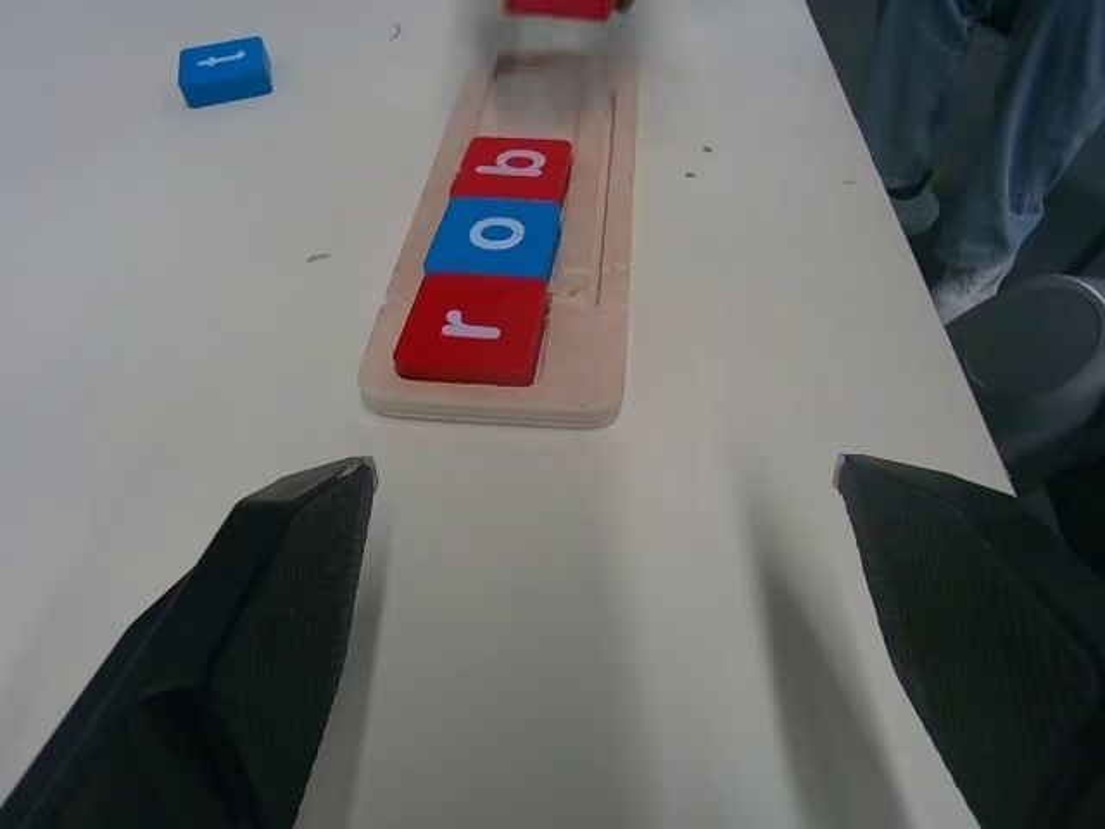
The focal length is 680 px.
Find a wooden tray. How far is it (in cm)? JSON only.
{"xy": [577, 99], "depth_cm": 23.6}
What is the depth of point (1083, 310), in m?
0.297
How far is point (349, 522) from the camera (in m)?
0.096
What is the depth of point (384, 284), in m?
0.186
